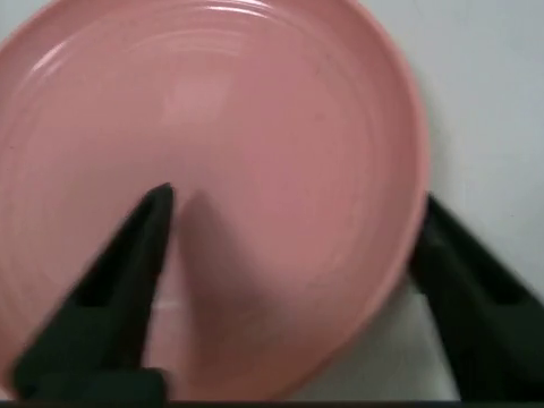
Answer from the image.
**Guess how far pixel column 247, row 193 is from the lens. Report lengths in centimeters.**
Looks like 12.5cm.

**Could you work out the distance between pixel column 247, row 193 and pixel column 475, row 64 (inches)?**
My estimate is 3.6in.

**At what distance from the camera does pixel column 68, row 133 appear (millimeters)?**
Depth: 136mm.

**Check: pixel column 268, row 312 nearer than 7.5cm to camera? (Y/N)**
N

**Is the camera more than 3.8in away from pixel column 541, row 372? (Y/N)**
N

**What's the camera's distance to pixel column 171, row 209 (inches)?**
Looks like 4.8in.

